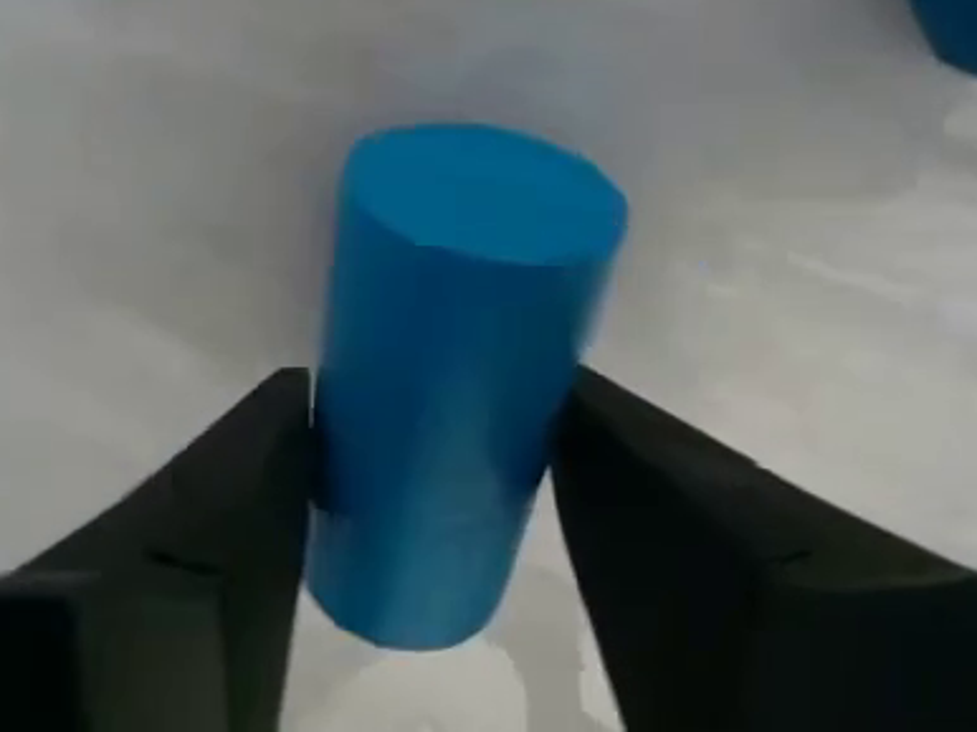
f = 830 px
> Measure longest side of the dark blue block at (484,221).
6 centimetres
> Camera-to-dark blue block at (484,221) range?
8 centimetres
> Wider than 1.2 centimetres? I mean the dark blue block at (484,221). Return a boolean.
True
